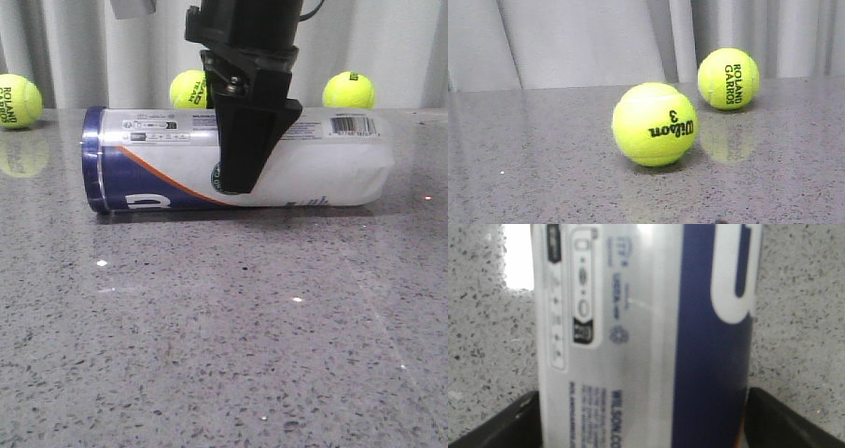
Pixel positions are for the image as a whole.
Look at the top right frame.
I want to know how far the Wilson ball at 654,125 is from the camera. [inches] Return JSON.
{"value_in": 13.6}
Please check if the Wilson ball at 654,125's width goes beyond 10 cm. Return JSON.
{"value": false}
